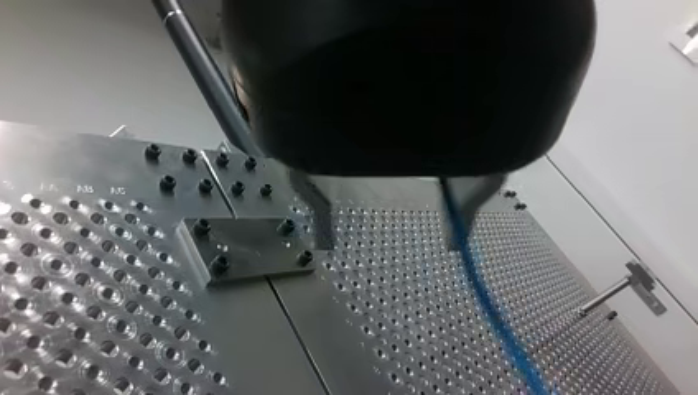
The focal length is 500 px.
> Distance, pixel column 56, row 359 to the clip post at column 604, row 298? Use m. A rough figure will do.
roughly 0.72 meters
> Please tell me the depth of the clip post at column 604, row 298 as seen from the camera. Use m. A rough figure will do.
roughly 0.73 meters
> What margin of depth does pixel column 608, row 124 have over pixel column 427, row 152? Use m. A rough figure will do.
roughly 1.29 meters
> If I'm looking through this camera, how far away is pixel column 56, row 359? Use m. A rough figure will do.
roughly 0.22 meters
